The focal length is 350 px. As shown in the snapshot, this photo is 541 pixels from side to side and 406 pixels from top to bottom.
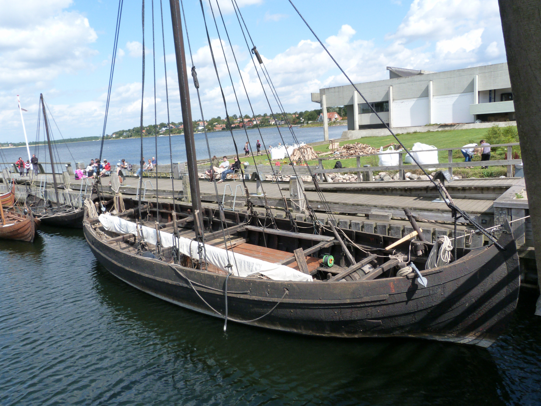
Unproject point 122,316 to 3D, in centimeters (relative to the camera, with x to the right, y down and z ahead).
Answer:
(-407, 312, 973)

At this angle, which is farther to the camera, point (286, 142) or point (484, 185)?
point (286, 142)

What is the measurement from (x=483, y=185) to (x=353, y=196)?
4465 millimetres

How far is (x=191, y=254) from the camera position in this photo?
9.51m

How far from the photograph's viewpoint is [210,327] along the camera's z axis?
28.9ft

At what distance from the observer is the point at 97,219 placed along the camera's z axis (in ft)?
46.5

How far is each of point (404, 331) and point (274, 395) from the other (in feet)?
9.04

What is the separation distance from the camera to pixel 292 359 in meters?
7.30

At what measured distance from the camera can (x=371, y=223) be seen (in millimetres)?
10594

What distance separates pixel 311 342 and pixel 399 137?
27.5m

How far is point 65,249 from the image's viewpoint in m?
16.5

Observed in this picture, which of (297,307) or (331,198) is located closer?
(297,307)

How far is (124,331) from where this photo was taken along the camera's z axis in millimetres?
8930

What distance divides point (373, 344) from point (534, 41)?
6.70m

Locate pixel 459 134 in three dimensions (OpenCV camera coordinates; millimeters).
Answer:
(15157, -5479, 28344)

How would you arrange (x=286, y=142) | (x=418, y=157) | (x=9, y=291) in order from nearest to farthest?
(x=9, y=291), (x=418, y=157), (x=286, y=142)

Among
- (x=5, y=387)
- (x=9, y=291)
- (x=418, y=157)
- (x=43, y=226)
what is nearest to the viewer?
(x=5, y=387)

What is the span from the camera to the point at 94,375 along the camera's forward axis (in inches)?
286

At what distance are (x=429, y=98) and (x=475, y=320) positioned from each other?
34221mm

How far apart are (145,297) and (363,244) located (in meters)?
6.62

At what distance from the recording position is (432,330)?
6.79 m

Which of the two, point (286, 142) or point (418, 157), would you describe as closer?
point (418, 157)

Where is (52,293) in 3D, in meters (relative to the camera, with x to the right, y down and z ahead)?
(-7.00, 2.92, 11.35)
